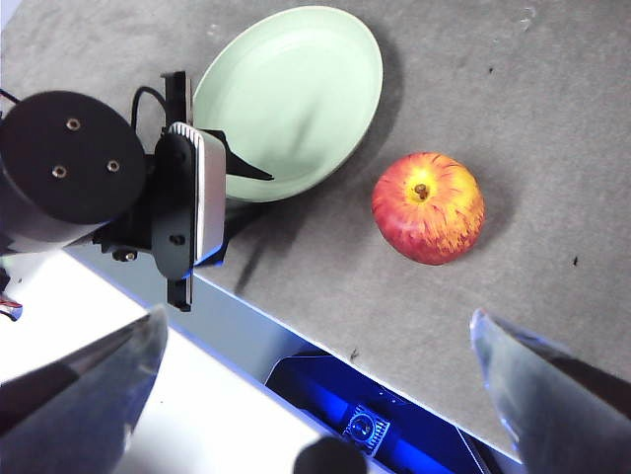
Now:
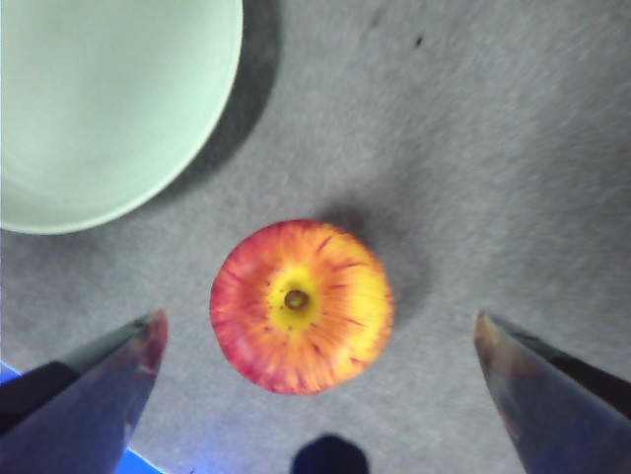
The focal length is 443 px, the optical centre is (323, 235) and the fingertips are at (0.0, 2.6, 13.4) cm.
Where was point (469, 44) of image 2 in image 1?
[524, 66]
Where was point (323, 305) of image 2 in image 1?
[437, 186]
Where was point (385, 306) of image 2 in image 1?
[475, 189]
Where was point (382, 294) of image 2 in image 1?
[473, 181]
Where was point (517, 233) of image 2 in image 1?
[571, 168]
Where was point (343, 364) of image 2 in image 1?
[451, 214]
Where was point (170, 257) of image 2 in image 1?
[337, 217]
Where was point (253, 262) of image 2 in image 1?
[395, 172]
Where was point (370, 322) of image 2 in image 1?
[466, 190]
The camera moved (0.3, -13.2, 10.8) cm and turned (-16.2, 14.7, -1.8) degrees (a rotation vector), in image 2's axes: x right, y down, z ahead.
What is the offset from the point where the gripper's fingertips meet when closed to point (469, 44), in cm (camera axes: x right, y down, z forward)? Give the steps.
Same point in image 1: (524, 66)
Lens distortion: small
Corrected for the turn = (524, 66) rotated by (16.2, -14.7, 1.8) degrees = (426, -71)
Shift in y = -71 - 44 = -115 px
Pixels from centre = -71 - 235 = -306 px
Depth = (focal length * move down - pixels from centre * move ahead) / shift = (443 * (-13.2) - (-306) * 10.8) / (-115) = (-5847.6 - (-3304.8)) / (-115) = -2542.8 / (-115) = 22.1 cm
Right of the camera = (x - centre x) * depth / focal length = (469 - 323) * 22.1 / 443 = 7.3 cm
Down from the camera = (y - centre y) * depth / focal length = (44 - 235) * 22.1 / 443 = -9.5 cm
From the fingertips = (right, down, depth) - fingertips = (7.3, -9.5, 22.1) - (0.0, 2.6, 13.4) = (7.3, -12.1, 8.7) cm
Between the fingers? no
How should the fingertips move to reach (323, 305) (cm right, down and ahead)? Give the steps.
Same point in image 1: (437, 186)
Lens distortion: small
Corrected for the turn = (437, 186) rotated by (16.2, -14.7, 1.8) degrees = (328, 57)
Shift in y = 57 - 305 = -248 px
Pixels from centre = 57 - 235 = -178 px
Depth = (focal length * move down - pixels from centre * move ahead) / shift = (443 * (-13.2) - (-178) * 10.8) / (-248) = (-5847.6 - (-1922.4)) / (-248) = -3925.2 / (-248) = 15.8 cm
Right of the camera = (x - centre x) * depth / focal length = (323 - 323) * 15.8 / 443 = 0.0 cm
Down from the camera = (y - centre y) * depth / focal length = (305 - 235) * 15.8 / 443 = 2.5 cm
From the fingertips = (right, down, depth) - fingertips = (0.0, 2.5, 15.8) - (0.0, 2.6, 13.4) = (0.0, -0.1, 2.4) cm
Between the fingers? no
